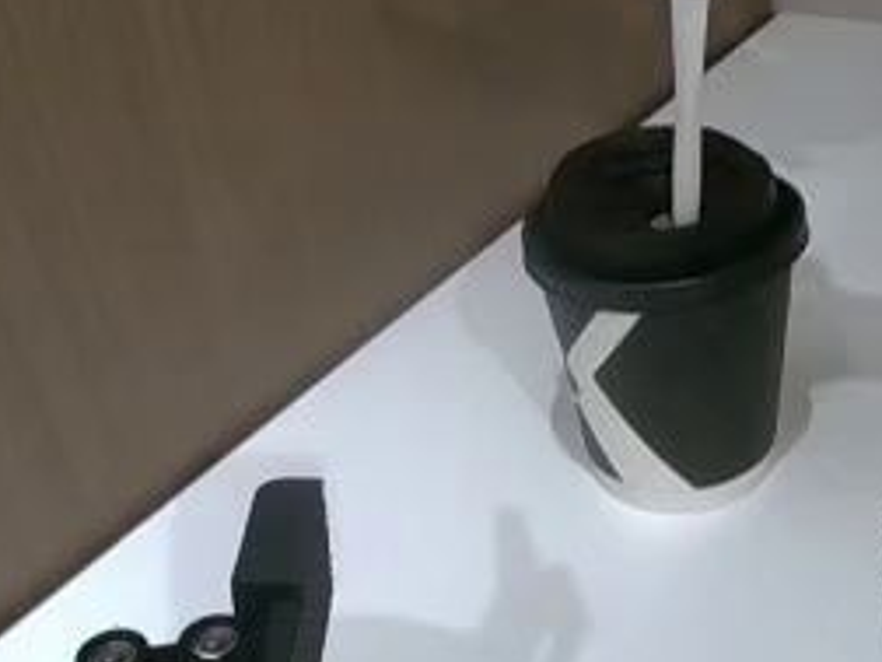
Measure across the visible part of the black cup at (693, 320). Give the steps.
True size ≈ 7.7 cm
Opposite edges: (547, 298), (786, 335)
Apparent size = √((786 - 547)² + (335 - 298)²) = 242 px
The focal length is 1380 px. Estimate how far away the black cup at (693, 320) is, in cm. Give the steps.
Depth = focal length × true size / apparent size = 1380 × 7.7 / 242 = 43.9 cm
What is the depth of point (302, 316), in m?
0.550
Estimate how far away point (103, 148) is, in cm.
45.3
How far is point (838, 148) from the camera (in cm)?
69.5
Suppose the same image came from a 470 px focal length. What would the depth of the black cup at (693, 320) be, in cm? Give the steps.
Depth = focal length × true size / apparent size = 470 × 7.7 / 242 = 15.0 cm
